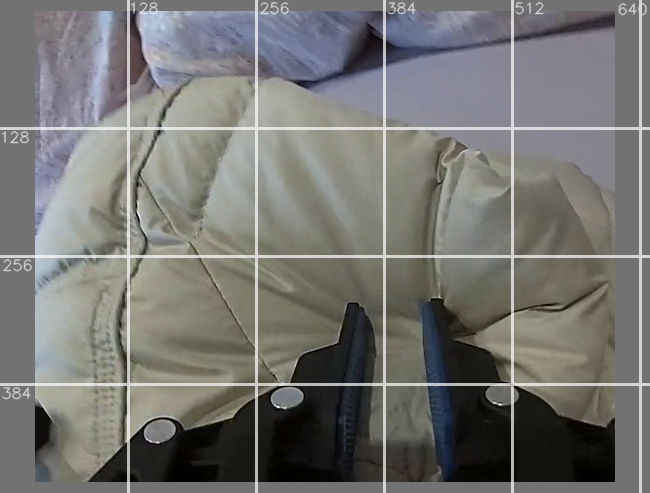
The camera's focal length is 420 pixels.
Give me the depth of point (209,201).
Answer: Around 14.1 centimetres.
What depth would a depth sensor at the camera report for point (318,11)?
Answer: About 29.4 centimetres.
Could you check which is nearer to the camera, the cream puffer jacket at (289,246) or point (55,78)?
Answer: The cream puffer jacket at (289,246) is closer to the camera.
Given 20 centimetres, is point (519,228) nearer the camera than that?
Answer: yes
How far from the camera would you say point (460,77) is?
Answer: It's about 29.8 centimetres away.
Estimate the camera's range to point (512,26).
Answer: 28.0 centimetres.
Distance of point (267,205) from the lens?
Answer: Looks like 13.2 centimetres.
